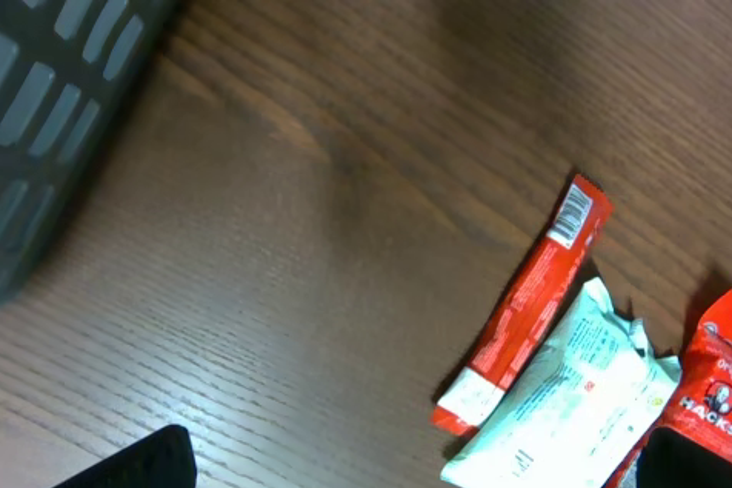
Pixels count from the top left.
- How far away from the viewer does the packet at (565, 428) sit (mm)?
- 259 millimeters.
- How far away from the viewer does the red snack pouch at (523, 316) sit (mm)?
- 268 millimeters.
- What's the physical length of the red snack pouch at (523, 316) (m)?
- 0.154 meters.
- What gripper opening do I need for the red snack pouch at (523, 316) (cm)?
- 2.8 centimeters.
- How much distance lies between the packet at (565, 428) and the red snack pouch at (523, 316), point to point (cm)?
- 6.2 centimeters.
